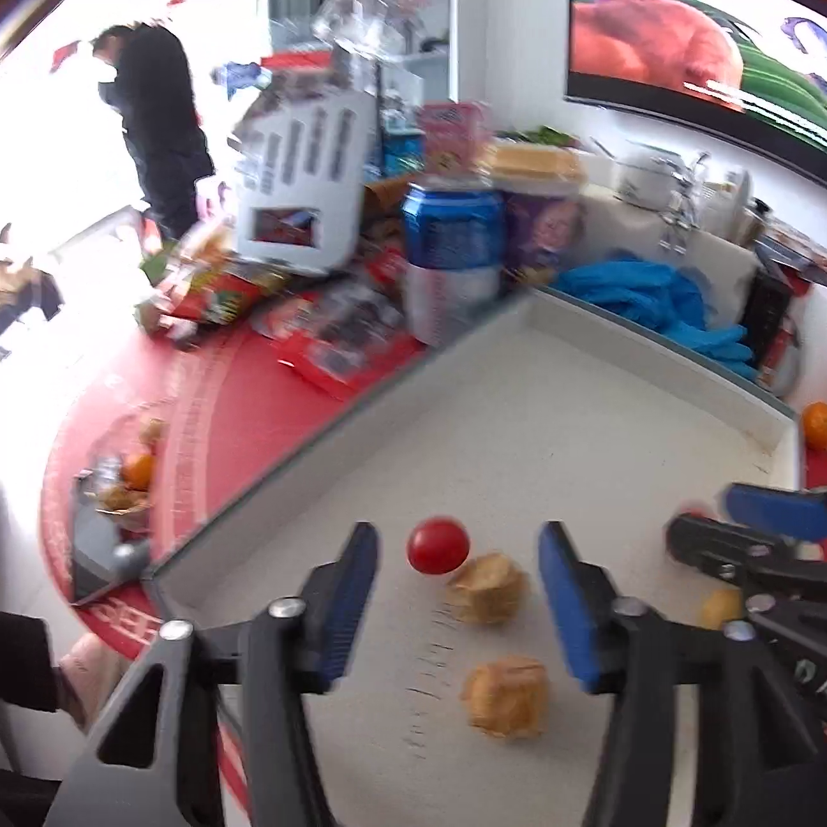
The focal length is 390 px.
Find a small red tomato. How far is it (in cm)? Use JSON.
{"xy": [438, 547], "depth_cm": 13.0}
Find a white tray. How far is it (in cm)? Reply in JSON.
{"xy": [594, 423], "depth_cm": 21.4}
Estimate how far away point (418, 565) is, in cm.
13.3
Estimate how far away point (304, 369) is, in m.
0.23
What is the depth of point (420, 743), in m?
0.10
